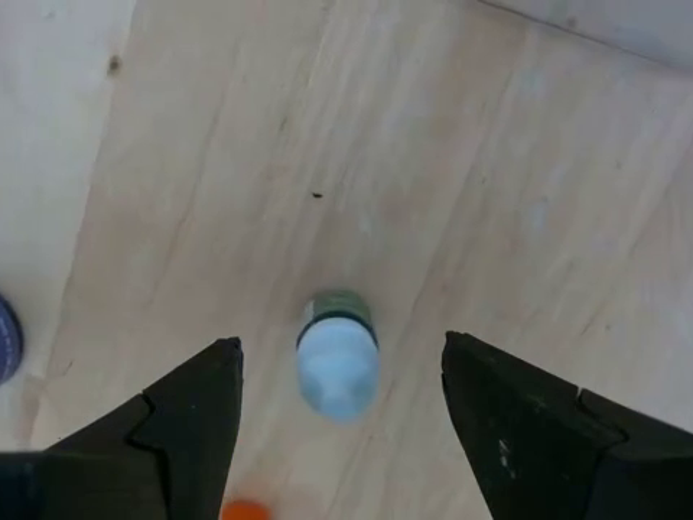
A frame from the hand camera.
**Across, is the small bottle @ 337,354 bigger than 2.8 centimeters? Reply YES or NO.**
NO

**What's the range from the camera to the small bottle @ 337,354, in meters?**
0.093

